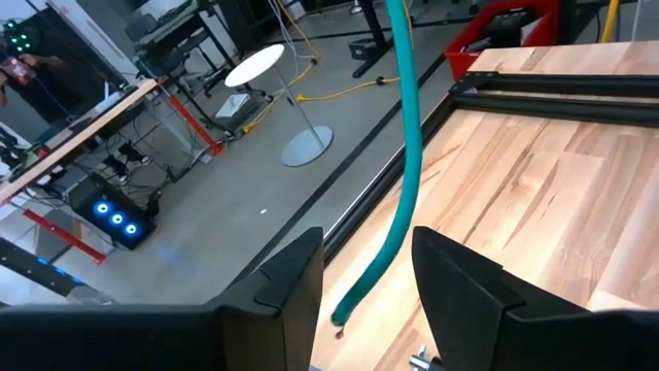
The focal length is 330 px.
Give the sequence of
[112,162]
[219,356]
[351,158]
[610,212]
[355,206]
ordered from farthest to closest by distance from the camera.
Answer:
[112,162] → [351,158] → [355,206] → [610,212] → [219,356]

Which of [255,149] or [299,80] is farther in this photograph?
[299,80]

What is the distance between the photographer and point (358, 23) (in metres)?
3.61

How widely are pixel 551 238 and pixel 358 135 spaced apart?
184.5 cm

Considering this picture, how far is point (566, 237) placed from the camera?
13.67 inches

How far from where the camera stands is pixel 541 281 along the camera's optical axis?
33.0cm

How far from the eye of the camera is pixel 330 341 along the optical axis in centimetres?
38.9

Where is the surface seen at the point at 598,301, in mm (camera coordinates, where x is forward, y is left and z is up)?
(297, -240, -102)

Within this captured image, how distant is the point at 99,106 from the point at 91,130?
419 mm

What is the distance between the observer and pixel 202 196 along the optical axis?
251.2 centimetres

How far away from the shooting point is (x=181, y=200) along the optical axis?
2.62 m

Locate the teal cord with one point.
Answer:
(411,155)

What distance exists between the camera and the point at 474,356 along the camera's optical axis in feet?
0.22

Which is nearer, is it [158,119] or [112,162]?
[158,119]

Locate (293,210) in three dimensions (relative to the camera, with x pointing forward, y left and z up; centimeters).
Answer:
(190.9, 22.1, -12.5)

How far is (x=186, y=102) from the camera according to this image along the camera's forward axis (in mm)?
3312

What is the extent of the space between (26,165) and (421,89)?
2.73 m

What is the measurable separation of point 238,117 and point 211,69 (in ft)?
4.97
